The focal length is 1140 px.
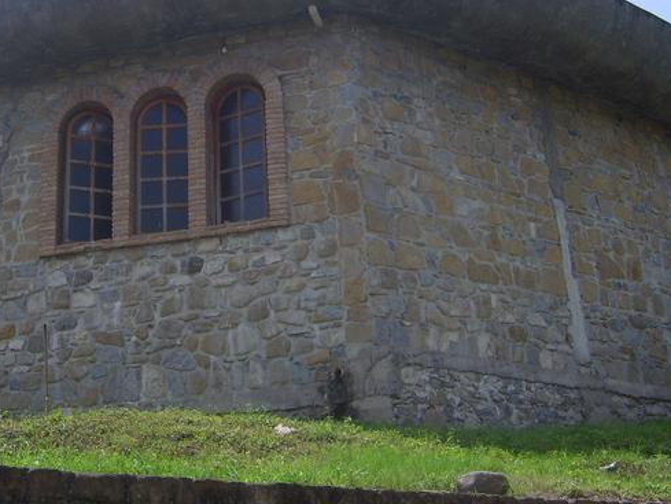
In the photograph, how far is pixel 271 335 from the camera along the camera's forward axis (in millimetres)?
11316

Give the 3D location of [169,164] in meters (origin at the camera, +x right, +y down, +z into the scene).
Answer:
(-1.82, -0.96, 12.42)

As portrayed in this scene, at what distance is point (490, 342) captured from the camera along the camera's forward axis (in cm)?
1200

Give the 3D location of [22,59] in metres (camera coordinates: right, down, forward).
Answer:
(-3.51, -2.16, 12.59)

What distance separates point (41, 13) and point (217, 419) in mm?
5141

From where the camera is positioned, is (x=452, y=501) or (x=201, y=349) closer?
(x=452, y=501)

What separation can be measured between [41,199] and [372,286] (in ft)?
12.7

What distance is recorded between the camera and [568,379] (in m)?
12.7

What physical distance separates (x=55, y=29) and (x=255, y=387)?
4.47 meters

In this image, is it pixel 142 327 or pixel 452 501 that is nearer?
pixel 452 501

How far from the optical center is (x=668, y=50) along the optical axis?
1420cm

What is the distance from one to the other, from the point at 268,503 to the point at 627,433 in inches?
241

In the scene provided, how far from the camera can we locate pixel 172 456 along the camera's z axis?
7809 millimetres

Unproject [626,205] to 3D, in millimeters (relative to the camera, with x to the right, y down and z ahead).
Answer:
(3606, -586, 14401)

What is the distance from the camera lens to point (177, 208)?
12.3 metres

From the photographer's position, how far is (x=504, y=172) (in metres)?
12.9

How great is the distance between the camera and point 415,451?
335 inches

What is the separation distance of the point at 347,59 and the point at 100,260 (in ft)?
11.1

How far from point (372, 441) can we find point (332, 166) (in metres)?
3.42

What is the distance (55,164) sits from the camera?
12.5 meters
